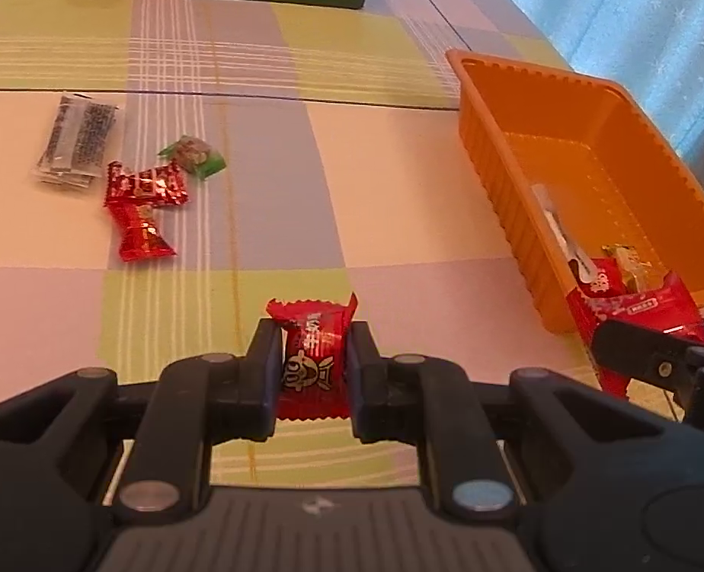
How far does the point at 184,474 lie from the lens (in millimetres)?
67

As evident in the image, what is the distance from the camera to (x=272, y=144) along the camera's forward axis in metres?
0.414

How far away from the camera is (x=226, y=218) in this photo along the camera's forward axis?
0.359m

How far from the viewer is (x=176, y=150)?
1.195ft

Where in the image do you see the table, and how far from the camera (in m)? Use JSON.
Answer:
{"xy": [11, 309], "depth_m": 0.276}

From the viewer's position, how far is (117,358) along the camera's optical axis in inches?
11.09

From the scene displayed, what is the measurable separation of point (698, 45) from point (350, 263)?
92.8 centimetres

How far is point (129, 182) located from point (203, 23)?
242 mm

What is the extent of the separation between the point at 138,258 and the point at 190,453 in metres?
0.263

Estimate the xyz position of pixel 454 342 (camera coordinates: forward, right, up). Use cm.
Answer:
(34.9, 6.3, -3.6)

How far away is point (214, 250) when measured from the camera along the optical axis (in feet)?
1.119

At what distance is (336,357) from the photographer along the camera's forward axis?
0.140m

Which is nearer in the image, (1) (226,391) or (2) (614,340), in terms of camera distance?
(1) (226,391)

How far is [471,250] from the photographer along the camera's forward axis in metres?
0.402

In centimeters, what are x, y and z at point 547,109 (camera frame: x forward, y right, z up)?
(50.1, 18.8, 16.2)

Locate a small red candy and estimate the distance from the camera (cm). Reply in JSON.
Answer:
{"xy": [313, 348], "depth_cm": 14.1}

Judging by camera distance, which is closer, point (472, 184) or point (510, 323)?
point (510, 323)

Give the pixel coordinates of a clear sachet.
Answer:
[77, 143]

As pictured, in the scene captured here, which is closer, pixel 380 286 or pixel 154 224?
pixel 154 224

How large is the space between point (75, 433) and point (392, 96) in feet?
1.533
